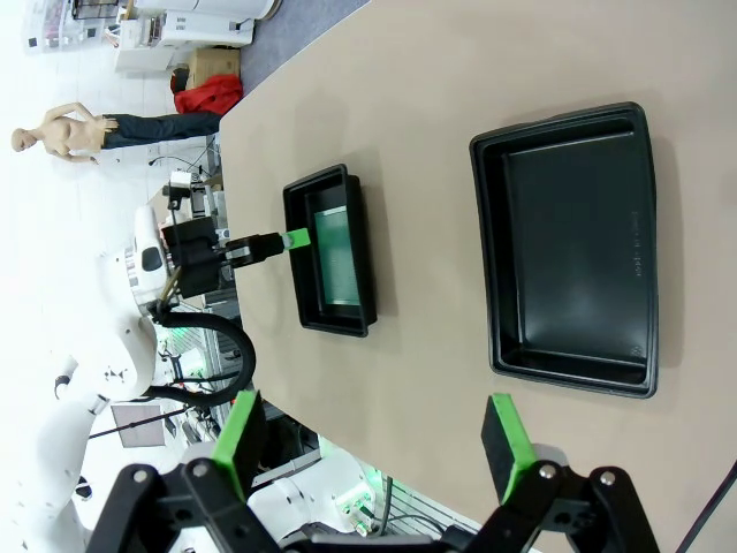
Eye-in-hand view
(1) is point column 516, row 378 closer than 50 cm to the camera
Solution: Yes
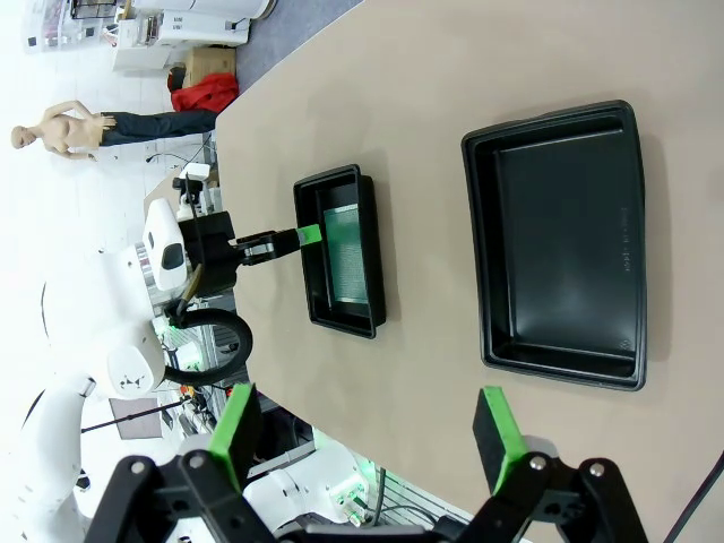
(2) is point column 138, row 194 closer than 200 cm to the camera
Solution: No
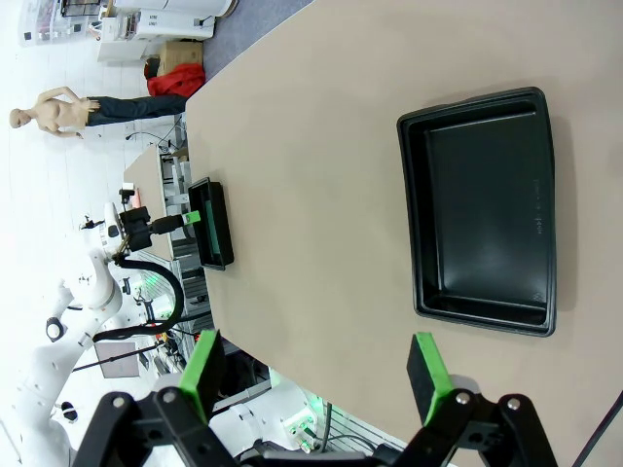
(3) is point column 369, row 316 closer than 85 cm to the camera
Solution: Yes
